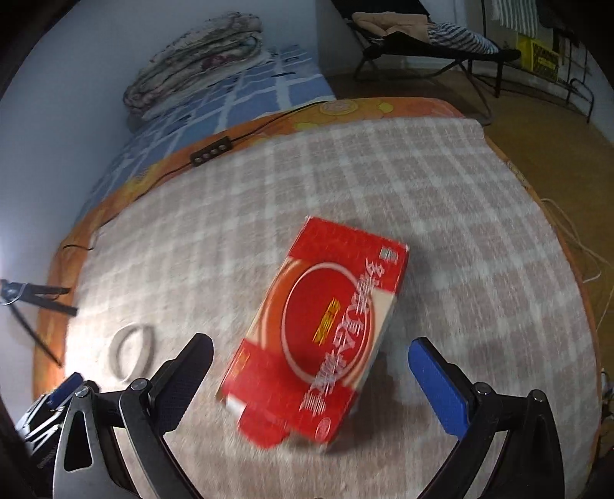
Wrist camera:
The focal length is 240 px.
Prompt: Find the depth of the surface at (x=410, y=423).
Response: 11.2 cm

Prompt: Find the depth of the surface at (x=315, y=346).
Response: 12.9 cm

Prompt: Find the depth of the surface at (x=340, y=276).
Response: 14.7 cm

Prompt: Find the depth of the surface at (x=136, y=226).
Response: 26.6 cm

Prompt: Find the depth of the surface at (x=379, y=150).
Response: 22.4 cm

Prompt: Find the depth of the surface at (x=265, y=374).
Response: 12.7 cm

